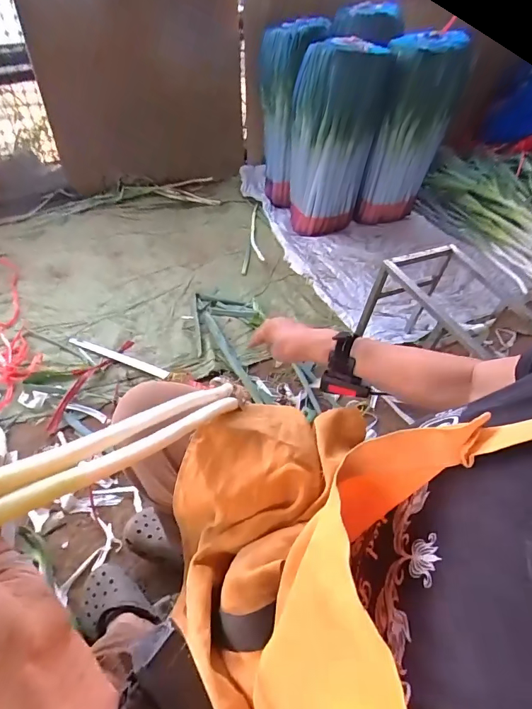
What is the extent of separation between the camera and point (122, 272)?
145.7 cm

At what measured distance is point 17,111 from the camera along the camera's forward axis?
1.665 m

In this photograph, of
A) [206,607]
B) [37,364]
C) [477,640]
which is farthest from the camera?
[37,364]

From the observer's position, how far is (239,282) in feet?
4.797

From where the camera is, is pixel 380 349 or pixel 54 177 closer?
pixel 380 349

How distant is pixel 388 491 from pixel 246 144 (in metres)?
2.277

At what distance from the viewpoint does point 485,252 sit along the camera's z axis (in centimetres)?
166.0

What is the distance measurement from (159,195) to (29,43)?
0.674m

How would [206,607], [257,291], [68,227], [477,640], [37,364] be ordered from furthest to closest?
[68,227] → [257,291] → [37,364] → [206,607] → [477,640]

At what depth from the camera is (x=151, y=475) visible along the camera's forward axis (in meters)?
0.486

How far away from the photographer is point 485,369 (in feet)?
1.421

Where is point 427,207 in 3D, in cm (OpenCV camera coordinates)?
(73.1, -66.4, 185.8)

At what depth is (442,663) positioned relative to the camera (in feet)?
0.569

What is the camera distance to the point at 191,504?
0.443m

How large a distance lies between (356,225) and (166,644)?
68.22 inches

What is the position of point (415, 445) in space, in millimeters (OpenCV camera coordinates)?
(87, 53, 239)

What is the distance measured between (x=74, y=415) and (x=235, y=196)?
1328 mm

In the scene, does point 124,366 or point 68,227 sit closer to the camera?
point 124,366

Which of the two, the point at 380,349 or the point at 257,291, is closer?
the point at 380,349

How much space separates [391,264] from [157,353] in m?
0.687

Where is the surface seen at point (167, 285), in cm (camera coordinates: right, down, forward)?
(-34.9, -24.4, 145.4)

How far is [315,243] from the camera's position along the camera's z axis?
166.5cm

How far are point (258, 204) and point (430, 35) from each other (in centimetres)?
86.9
